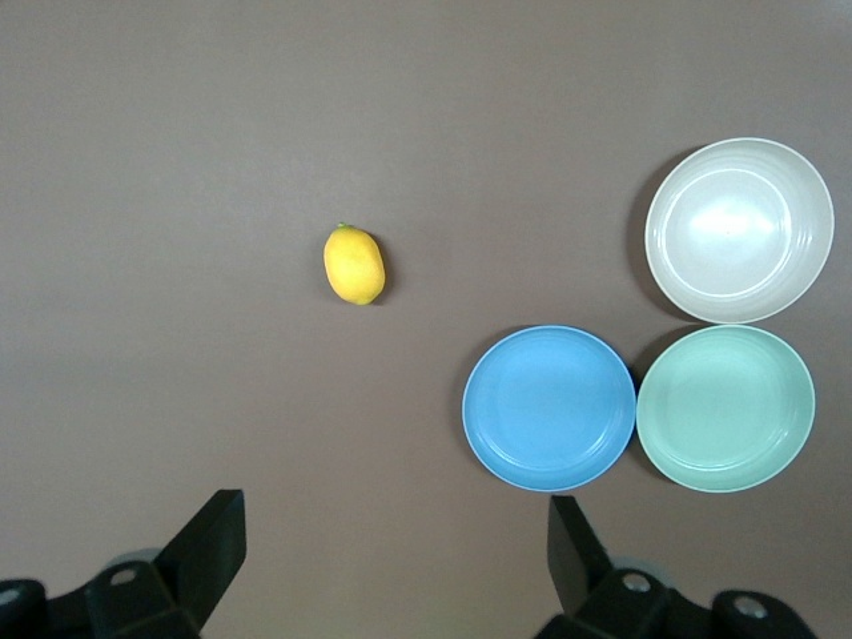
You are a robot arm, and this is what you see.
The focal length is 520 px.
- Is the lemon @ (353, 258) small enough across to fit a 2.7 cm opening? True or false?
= False.
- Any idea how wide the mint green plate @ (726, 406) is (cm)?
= 20.0
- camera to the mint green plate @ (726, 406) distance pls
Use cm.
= 59.3
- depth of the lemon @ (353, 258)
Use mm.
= 548
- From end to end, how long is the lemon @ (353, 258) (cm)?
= 8.9
